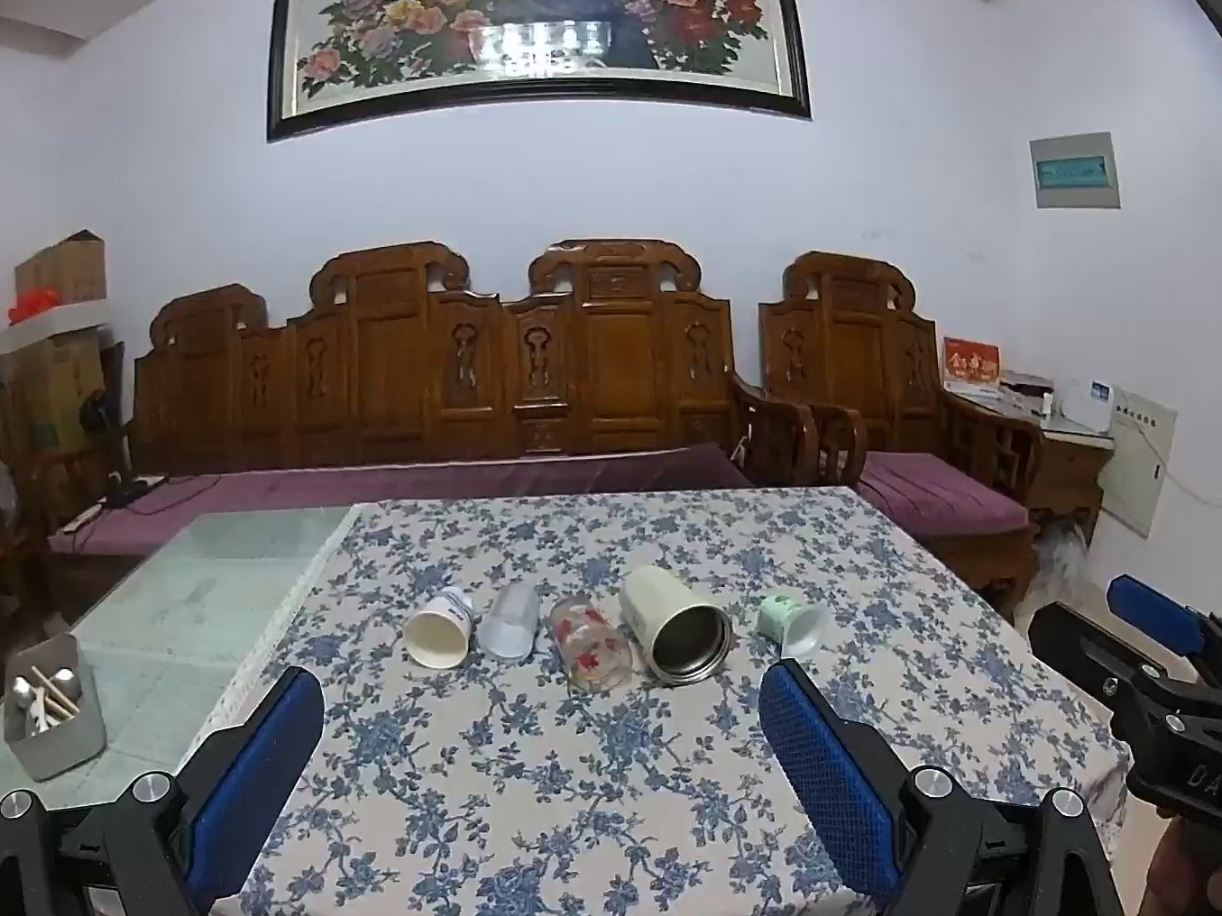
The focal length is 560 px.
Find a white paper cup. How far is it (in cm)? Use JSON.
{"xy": [438, 629], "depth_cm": 57.2}
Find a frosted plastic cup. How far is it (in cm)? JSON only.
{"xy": [510, 623], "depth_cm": 58.2}
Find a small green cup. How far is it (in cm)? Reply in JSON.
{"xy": [793, 625], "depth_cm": 55.8}
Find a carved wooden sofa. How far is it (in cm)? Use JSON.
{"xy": [454, 380], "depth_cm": 164.0}
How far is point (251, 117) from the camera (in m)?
1.375
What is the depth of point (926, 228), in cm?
144.2
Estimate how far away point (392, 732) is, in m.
0.488
